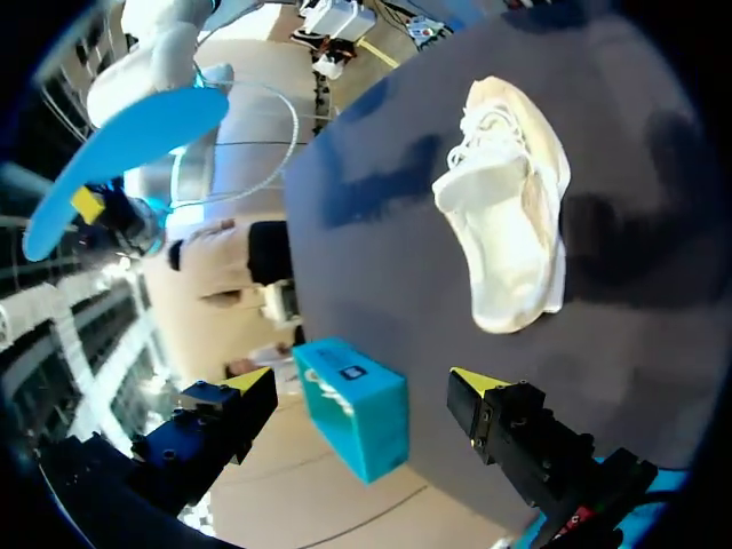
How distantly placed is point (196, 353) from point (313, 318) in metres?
2.043

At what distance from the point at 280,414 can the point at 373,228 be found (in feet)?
8.073

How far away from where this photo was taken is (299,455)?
1.699m

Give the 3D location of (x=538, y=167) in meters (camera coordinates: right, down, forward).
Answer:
(0.166, -0.107, 0.167)

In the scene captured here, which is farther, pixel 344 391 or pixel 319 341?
pixel 319 341

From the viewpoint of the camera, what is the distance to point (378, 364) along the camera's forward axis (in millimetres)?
568

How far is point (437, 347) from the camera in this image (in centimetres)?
40.0

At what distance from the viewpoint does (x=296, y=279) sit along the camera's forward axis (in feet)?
3.296

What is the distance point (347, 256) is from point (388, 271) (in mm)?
161

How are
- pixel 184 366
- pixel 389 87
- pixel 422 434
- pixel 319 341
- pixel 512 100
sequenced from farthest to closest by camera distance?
pixel 184 366 > pixel 319 341 > pixel 422 434 > pixel 389 87 > pixel 512 100

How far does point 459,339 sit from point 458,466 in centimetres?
31.1

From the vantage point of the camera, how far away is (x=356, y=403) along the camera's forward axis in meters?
0.423

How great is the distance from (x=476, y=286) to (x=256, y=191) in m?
2.123

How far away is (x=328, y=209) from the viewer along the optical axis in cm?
64.8

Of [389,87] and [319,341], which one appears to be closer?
[389,87]

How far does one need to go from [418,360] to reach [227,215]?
6.468ft

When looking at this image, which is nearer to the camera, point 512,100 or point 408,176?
point 512,100

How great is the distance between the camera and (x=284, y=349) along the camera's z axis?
2.184 metres

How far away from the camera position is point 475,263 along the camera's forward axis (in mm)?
221

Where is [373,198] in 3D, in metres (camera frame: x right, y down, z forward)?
(0.020, -0.168, 0.476)

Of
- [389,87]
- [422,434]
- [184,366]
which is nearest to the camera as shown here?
[389,87]

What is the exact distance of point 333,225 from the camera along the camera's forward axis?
640 mm

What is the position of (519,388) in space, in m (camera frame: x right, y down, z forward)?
(0.056, 0.039, 0.067)
